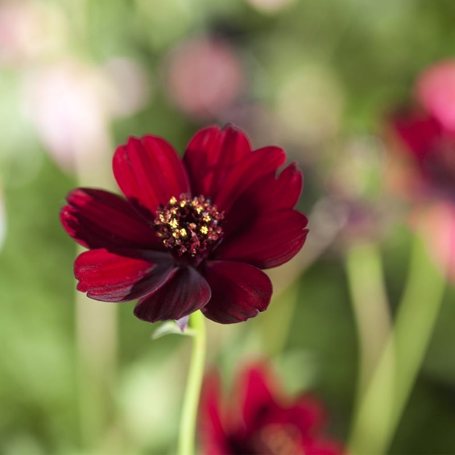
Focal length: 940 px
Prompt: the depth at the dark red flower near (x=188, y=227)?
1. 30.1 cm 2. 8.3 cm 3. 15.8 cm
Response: 3

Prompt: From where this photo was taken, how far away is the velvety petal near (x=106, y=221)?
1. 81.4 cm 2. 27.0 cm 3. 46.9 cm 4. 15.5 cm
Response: 4

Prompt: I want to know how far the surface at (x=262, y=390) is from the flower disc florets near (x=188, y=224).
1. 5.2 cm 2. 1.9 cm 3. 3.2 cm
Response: 1

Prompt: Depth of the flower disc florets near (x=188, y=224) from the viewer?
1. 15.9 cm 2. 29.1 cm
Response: 1

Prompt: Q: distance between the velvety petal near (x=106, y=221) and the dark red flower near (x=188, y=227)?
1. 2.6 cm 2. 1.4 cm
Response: 2

